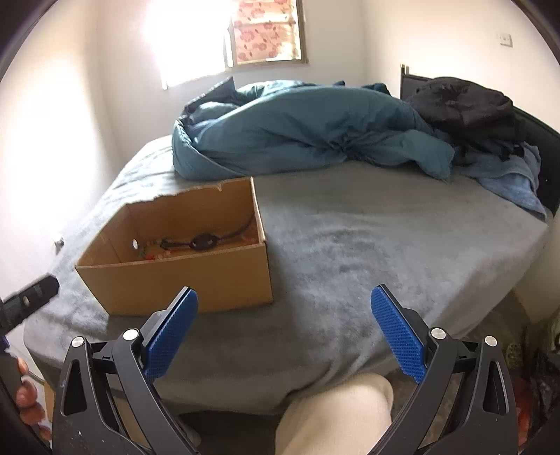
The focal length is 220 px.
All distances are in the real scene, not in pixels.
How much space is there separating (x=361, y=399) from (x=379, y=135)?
0.79 metres

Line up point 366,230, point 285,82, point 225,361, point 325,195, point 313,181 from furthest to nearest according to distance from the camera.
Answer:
point 285,82 > point 313,181 > point 325,195 > point 366,230 > point 225,361

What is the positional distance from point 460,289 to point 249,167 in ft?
2.12

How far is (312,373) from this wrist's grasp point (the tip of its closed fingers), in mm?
149

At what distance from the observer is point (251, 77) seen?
1600 mm

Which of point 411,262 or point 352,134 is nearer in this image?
point 411,262

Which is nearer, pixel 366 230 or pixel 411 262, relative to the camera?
pixel 411 262

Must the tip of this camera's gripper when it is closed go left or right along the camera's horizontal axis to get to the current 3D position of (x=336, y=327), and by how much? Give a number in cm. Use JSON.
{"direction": "right", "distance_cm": 6.3}

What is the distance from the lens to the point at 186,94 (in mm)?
1531

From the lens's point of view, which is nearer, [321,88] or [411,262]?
[411,262]

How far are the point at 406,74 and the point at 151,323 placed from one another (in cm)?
195.1

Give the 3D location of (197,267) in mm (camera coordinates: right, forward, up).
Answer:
(-99, 225, -41)

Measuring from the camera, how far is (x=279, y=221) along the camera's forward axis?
46.2cm

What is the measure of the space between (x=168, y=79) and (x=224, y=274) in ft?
6.96

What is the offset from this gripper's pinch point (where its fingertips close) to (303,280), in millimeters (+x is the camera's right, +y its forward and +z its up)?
(25, 192, -39)

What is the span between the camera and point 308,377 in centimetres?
20.2

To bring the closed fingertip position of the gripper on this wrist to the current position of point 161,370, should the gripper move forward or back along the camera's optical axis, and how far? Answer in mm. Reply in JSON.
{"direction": "back", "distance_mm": 67}

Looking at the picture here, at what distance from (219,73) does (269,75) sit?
460 millimetres

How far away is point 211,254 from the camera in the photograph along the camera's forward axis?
218 mm

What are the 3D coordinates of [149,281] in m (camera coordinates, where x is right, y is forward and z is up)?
(-0.171, 0.224, -0.063)

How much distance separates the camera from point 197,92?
1.55 meters

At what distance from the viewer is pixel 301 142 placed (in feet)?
2.21

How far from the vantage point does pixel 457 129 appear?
56.6 centimetres

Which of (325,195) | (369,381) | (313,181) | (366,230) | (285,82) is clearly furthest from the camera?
(285,82)

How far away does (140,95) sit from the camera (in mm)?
1369

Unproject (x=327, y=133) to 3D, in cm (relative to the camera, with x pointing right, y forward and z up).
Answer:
(13.6, 65.1, 32.1)

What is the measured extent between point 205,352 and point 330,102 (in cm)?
71.3
